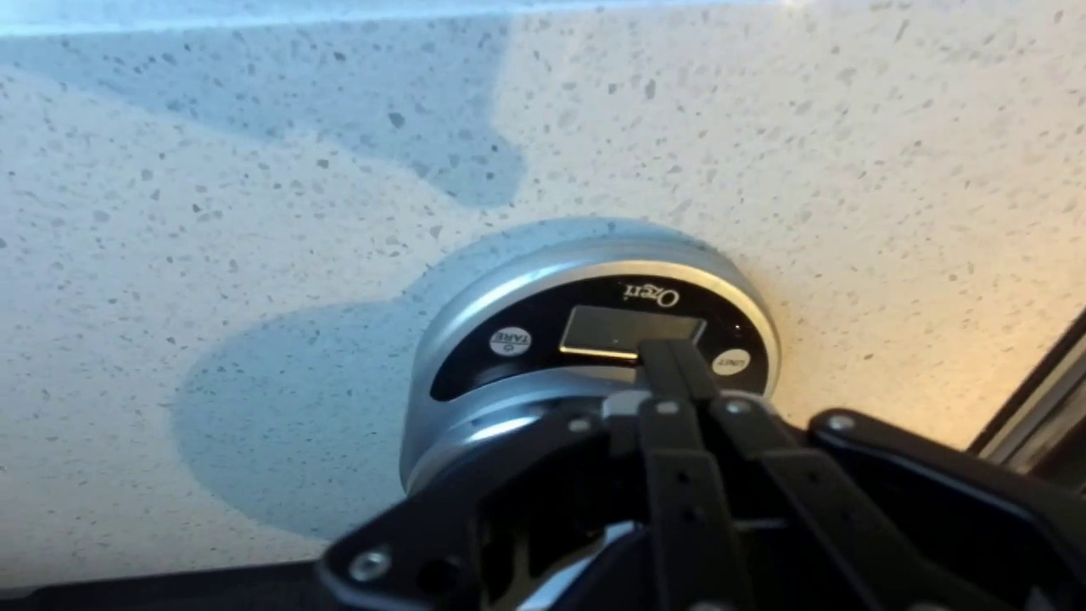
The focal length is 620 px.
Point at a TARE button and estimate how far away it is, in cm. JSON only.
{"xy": [510, 340], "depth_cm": 22.5}
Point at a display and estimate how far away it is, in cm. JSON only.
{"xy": [624, 329], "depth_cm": 23.0}
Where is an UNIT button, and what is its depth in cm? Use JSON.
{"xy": [731, 362], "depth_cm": 24.9}
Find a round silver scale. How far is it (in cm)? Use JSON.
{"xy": [611, 255], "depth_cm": 21.2}
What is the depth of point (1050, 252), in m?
0.255
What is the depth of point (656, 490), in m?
0.094
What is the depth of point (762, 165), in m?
0.210
